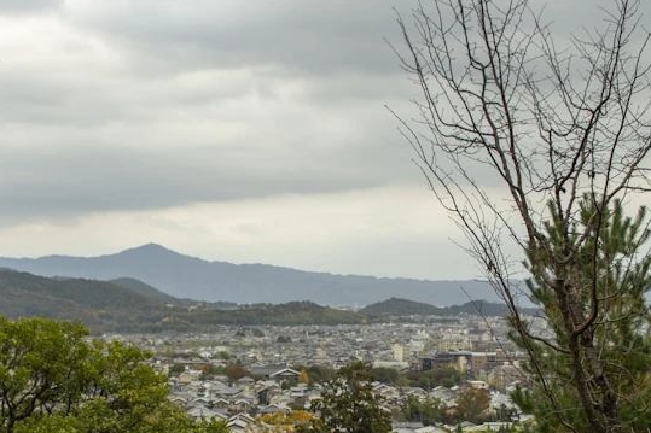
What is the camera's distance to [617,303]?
16.8 feet

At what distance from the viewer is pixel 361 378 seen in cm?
2095

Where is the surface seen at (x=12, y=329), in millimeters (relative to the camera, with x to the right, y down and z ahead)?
(-3089, 1148, 8259)

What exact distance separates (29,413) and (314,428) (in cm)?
1299

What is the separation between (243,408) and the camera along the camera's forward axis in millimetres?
41792

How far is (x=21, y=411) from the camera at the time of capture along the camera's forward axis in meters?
8.22

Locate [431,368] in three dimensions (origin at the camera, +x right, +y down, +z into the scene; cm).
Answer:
(926, 1326, 7030)

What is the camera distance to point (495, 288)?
13.9ft

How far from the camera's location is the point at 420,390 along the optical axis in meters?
57.6

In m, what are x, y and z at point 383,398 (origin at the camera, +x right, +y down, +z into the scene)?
(1.58, 4.95, 21.87)

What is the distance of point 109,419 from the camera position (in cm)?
801

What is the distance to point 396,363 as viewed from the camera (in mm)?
75890

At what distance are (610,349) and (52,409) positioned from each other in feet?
18.4

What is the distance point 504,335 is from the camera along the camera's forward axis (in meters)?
7.65

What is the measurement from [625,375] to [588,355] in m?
2.10

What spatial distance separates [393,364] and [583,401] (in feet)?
231
